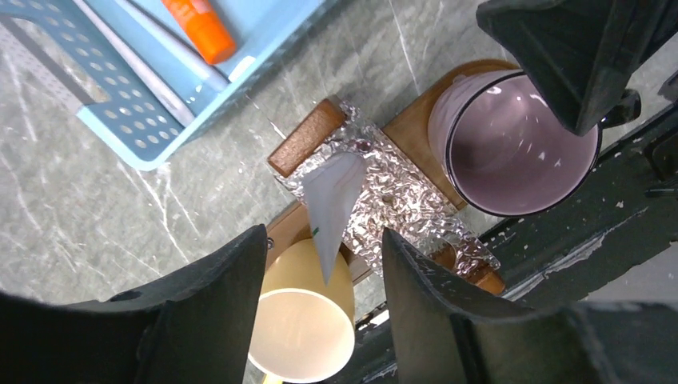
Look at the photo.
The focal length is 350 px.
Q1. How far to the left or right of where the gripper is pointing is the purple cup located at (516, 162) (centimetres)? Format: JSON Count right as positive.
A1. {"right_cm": 14.3}

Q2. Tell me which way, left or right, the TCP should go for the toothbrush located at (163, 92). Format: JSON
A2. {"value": "left"}

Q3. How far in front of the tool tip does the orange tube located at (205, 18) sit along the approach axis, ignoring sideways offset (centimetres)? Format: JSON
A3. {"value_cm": 19.7}

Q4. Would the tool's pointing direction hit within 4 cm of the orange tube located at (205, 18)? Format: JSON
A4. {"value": false}

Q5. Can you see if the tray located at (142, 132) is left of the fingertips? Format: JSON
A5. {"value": true}

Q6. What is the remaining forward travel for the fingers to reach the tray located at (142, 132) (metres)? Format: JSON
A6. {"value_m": 0.129}

